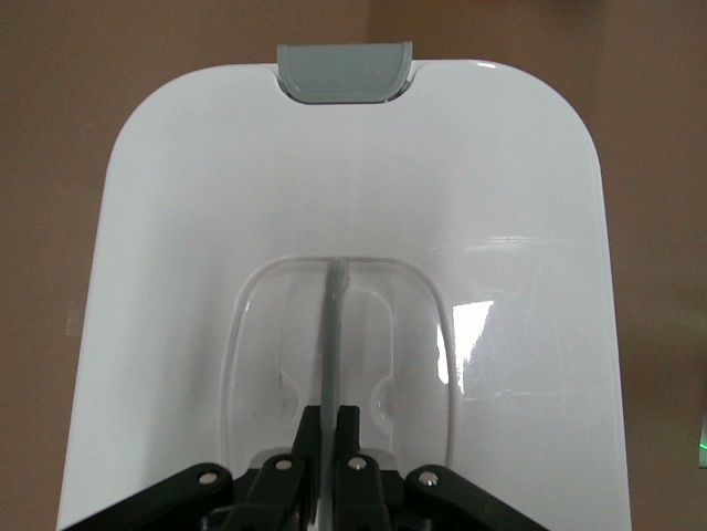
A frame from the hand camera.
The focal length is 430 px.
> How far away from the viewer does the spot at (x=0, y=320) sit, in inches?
~11 inches
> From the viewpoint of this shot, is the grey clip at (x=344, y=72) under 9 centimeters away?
no
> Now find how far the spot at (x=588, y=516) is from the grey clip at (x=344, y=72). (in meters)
~0.20 meters
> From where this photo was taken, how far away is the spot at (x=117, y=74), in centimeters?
~30 centimeters
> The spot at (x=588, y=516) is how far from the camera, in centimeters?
~16 centimeters
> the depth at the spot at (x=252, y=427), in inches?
~7 inches
